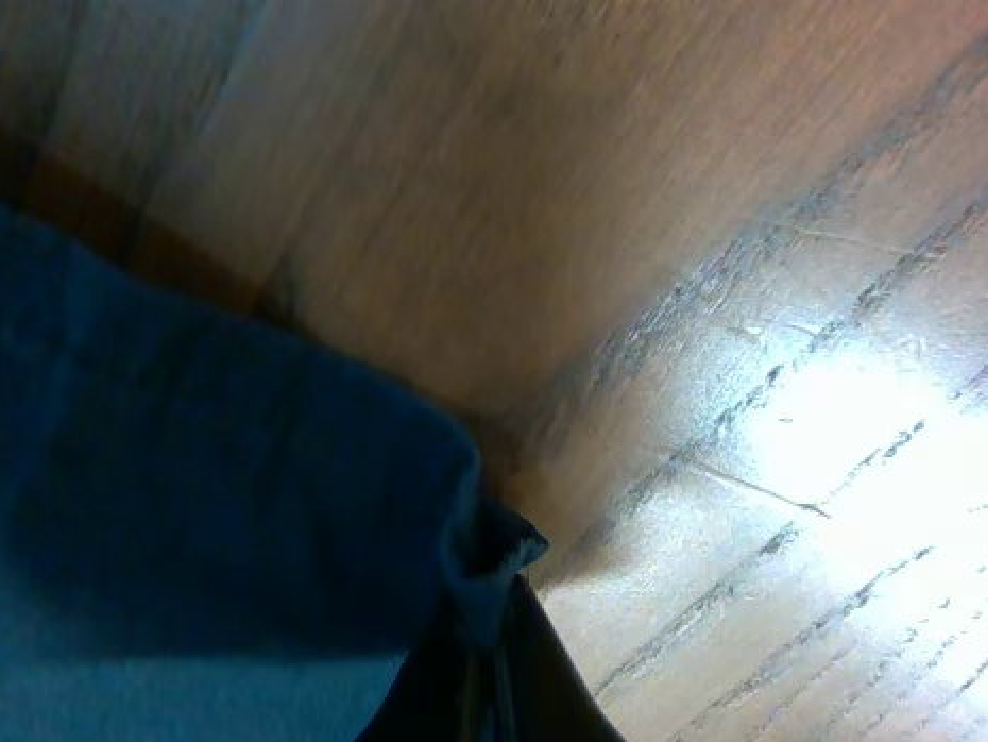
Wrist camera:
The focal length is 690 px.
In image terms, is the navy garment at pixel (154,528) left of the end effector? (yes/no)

yes

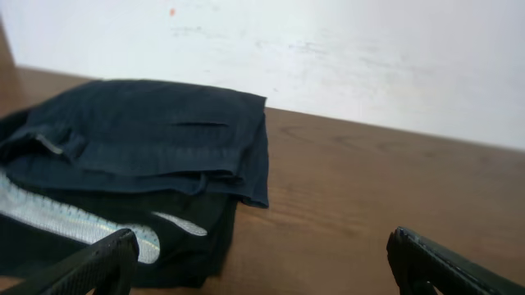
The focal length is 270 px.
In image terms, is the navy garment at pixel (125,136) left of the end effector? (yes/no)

yes

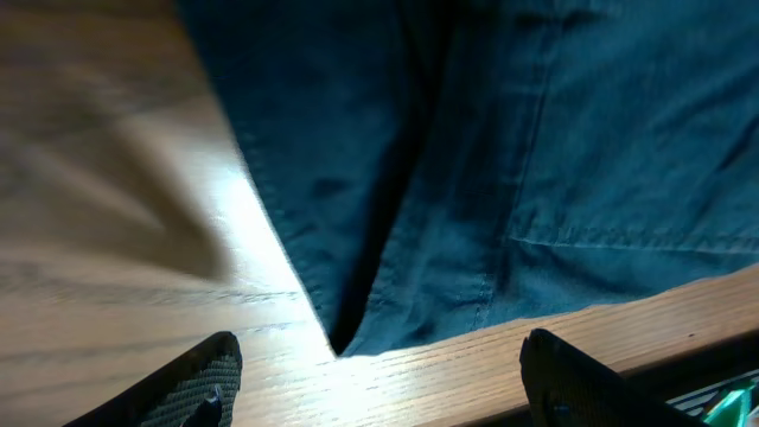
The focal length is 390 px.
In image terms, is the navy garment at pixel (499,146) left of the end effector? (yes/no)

no

